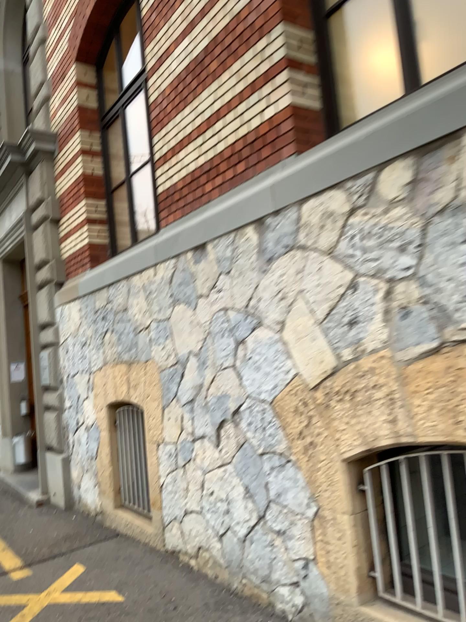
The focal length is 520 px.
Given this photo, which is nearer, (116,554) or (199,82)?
(199,82)

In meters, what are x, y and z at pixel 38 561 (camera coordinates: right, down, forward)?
(-1.54, 2.04, 4.10)

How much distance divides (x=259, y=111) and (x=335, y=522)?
7.78 feet

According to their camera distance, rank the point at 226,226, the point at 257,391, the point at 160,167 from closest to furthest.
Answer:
the point at 257,391, the point at 226,226, the point at 160,167

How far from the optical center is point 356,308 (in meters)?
2.42

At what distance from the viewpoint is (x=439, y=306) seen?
6.77 feet

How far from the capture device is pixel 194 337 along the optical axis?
12.1 feet

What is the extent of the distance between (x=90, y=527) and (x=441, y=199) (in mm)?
4397

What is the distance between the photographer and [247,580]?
3223mm

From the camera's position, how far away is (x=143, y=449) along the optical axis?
466 cm

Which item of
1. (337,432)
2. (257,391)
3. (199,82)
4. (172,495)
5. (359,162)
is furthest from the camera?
(172,495)

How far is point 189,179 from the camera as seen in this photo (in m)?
3.88

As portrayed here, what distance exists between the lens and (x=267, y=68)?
10.1ft

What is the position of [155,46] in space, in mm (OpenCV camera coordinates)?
(-655, -2206, 4410)

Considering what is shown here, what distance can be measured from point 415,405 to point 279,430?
943mm

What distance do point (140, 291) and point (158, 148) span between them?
122cm

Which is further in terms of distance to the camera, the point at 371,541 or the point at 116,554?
the point at 116,554

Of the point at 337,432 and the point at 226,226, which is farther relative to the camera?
the point at 226,226

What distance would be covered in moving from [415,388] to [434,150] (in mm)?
974

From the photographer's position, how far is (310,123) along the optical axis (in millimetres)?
2914

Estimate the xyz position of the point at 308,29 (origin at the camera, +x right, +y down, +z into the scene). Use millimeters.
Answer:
(432, -1556, 2918)

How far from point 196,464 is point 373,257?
2.15m

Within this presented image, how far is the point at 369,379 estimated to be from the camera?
2.37 m
